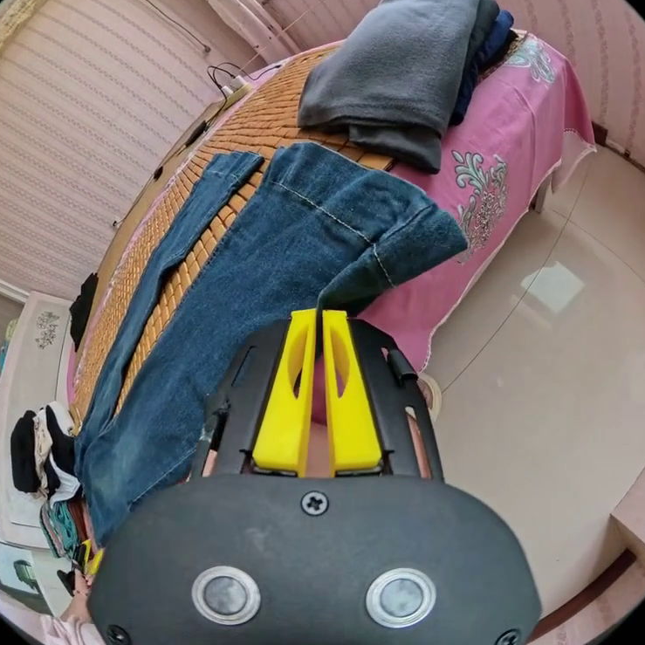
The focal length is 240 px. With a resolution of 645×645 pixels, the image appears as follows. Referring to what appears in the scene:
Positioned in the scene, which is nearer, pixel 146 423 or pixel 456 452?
pixel 146 423

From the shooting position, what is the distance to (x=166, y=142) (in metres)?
1.33

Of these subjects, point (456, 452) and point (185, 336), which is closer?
point (185, 336)

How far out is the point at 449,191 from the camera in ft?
0.66

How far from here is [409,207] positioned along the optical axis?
0.586ft

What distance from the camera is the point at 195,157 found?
0.70m

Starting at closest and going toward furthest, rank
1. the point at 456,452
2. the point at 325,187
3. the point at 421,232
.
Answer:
the point at 421,232 < the point at 325,187 < the point at 456,452

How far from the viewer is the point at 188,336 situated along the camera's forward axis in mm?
304

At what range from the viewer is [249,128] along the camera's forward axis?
49.4 cm

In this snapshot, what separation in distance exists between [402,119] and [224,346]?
301mm

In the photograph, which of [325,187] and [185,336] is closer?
[325,187]

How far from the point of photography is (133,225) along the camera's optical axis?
39.94 inches

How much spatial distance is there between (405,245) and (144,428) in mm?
437

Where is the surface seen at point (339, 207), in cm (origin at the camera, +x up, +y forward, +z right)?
(10.7, 21.3, 1.7)

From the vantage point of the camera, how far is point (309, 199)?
235 millimetres

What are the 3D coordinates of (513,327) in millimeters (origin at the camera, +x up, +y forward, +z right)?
(-20, 561, 529)

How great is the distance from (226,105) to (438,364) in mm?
1354

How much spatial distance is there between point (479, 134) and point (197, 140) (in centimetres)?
119.4

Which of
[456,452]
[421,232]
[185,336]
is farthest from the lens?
[456,452]

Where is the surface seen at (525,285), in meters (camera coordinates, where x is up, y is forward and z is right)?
(0.099, 0.563, 0.589)

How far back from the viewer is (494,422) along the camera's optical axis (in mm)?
525

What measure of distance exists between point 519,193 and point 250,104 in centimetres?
85.0

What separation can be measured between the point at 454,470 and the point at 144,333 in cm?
82.1
